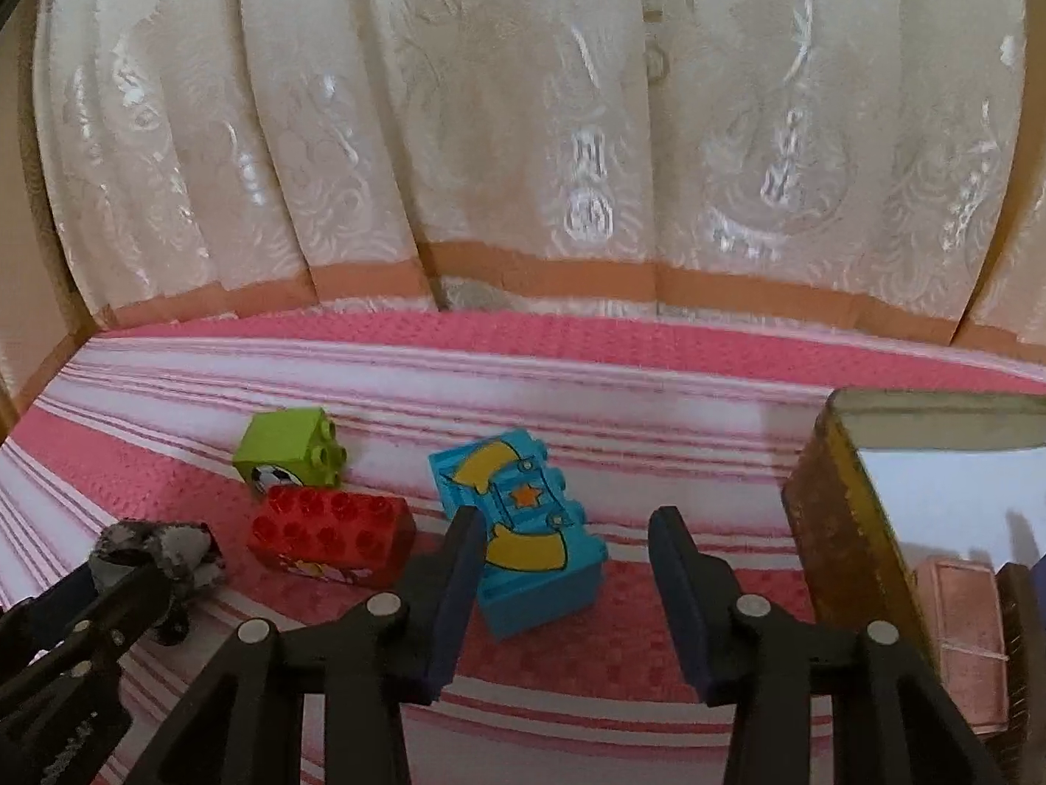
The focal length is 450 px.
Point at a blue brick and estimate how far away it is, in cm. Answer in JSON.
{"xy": [520, 531], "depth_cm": 13.0}
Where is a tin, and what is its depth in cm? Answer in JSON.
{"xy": [840, 520], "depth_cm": 13.0}
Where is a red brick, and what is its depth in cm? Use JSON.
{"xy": [332, 538], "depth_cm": 14.3}
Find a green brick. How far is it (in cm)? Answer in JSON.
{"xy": [291, 457], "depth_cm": 15.5}
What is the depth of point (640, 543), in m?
0.166
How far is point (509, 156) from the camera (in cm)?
23.6
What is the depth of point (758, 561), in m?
0.158
